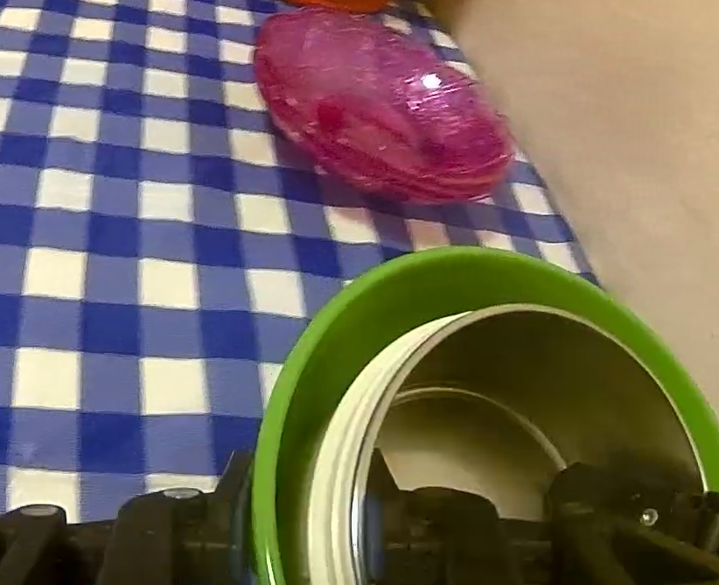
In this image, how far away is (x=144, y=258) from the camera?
0.31 m

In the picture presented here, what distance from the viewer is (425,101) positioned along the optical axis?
458 mm

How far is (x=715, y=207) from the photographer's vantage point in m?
0.39

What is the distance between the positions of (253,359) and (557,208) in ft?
0.99

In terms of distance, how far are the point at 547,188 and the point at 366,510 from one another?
1.491 ft

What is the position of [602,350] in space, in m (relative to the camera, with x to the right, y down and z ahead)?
(0.068, 0.016, 0.173)

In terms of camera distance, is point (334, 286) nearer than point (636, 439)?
No

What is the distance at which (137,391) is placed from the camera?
262 millimetres

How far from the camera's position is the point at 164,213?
32.9cm

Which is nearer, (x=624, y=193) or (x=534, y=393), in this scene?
(x=534, y=393)

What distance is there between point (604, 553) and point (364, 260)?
29.2cm

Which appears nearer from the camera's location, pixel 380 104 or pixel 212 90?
pixel 212 90

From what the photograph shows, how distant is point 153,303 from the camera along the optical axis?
0.29 metres

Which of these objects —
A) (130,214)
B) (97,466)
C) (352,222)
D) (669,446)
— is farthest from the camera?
(352,222)

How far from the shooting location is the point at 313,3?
0.53m

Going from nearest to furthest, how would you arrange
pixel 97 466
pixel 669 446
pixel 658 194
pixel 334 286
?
pixel 669 446, pixel 97 466, pixel 334 286, pixel 658 194

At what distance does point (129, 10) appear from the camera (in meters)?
0.44

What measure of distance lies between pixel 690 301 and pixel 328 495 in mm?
367

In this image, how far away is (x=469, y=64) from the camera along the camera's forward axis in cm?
61.2

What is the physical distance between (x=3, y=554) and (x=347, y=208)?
32.8cm

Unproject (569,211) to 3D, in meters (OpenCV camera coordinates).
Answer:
(0.169, -0.065, 0.502)

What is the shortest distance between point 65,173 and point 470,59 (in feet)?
1.41

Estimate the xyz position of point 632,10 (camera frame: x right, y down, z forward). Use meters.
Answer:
(0.213, -0.216, 0.439)
